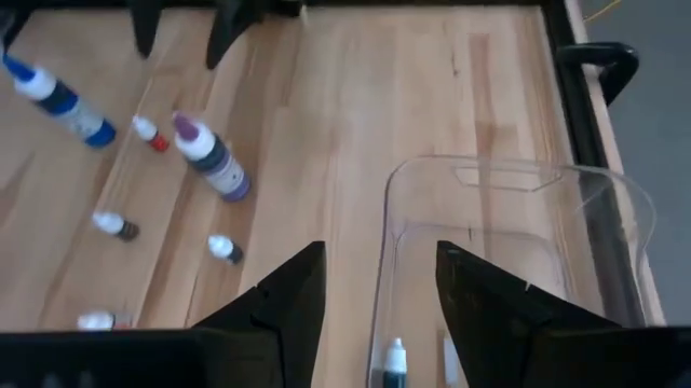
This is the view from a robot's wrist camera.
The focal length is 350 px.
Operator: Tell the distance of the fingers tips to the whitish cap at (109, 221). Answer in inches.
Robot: 12.4
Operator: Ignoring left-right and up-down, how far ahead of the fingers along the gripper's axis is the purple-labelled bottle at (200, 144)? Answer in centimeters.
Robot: 18.0
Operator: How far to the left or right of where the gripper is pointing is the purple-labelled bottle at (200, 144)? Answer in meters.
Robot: 0.132 to the left
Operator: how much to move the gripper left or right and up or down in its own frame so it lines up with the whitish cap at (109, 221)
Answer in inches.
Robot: 9.2 to the left, 3.1 down
